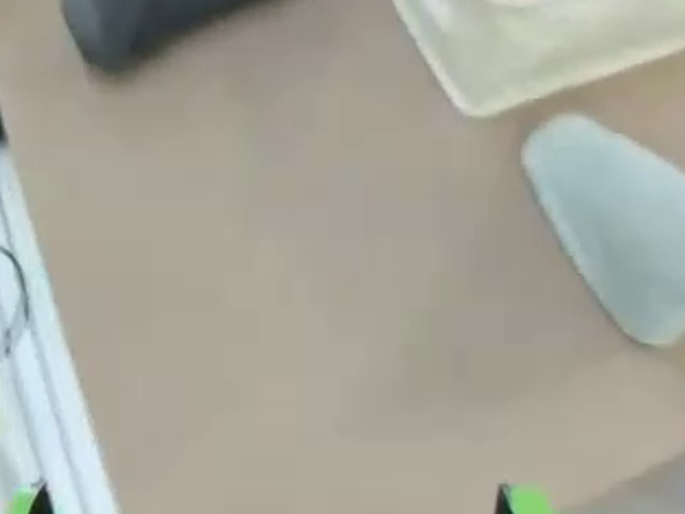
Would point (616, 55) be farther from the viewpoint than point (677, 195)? Yes
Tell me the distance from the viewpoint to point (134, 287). That's 58.5cm.
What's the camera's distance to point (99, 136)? It's 62.6cm away.
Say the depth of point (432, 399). Depth: 55.5cm.
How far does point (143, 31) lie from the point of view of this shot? Roughly 60.5cm from the viewpoint.
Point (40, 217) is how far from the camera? The camera is 60.5cm from point (40, 217).
